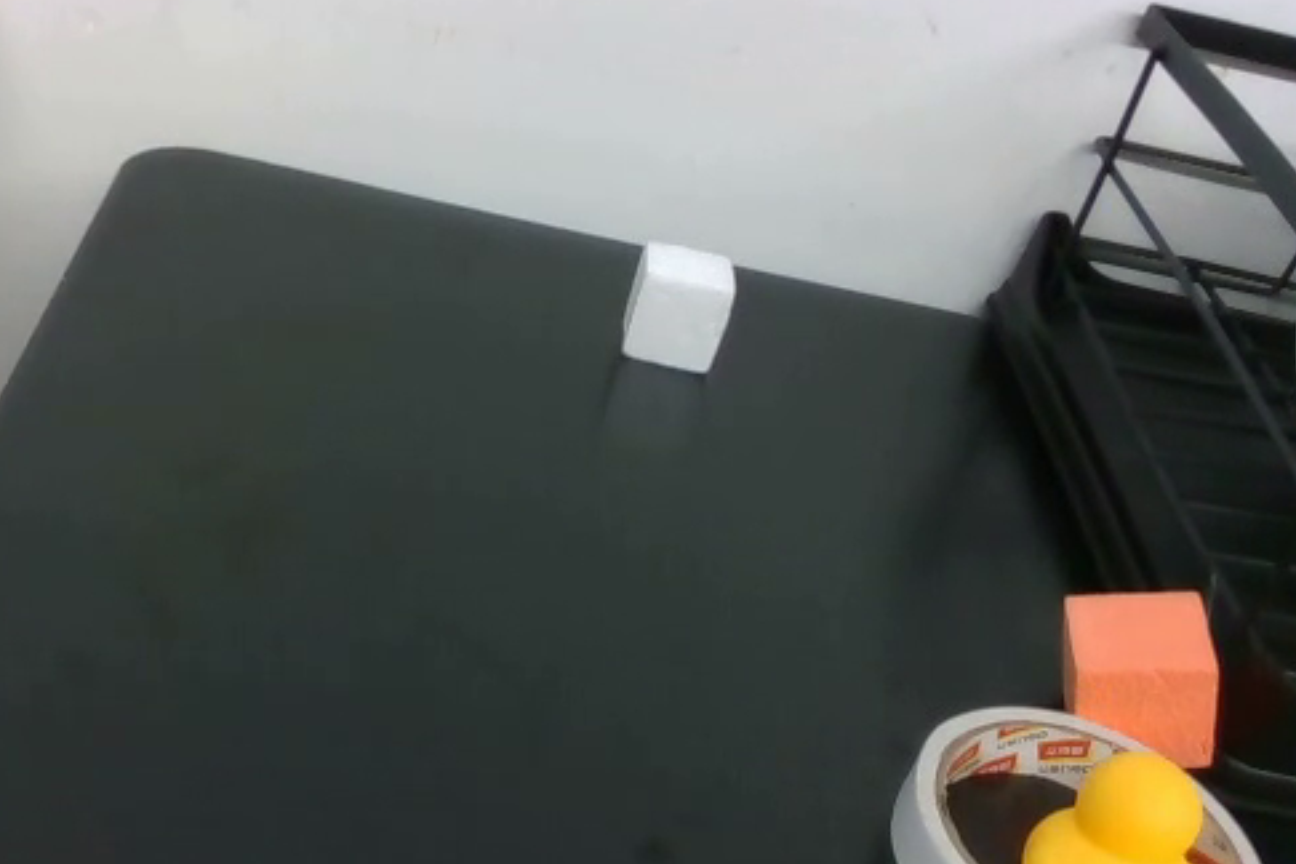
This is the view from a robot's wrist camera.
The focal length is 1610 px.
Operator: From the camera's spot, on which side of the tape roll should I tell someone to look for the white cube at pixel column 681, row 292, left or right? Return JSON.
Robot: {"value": "left"}
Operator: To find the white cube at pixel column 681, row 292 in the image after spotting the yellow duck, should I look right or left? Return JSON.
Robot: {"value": "left"}
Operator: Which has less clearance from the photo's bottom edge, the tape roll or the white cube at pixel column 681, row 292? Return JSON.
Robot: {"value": "the tape roll"}
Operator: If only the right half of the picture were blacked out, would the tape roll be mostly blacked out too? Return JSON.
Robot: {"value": "yes"}
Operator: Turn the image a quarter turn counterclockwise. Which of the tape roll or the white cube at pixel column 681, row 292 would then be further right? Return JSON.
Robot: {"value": "the tape roll"}
